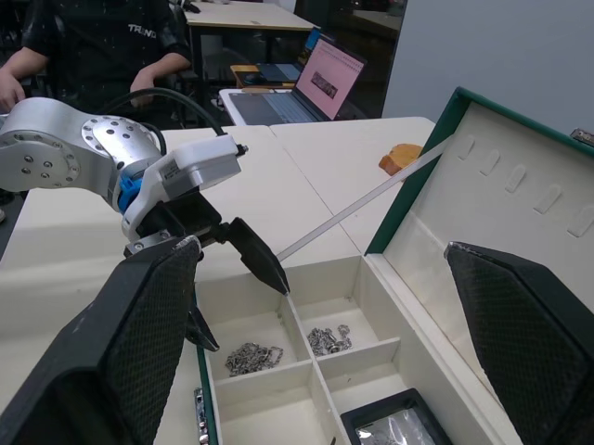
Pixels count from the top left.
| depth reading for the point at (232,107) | 1157mm |
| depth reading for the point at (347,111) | 1090mm |
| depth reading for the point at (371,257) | 355mm |
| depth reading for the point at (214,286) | 315mm |
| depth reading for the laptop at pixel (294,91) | 1296mm |
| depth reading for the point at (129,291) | 67mm |
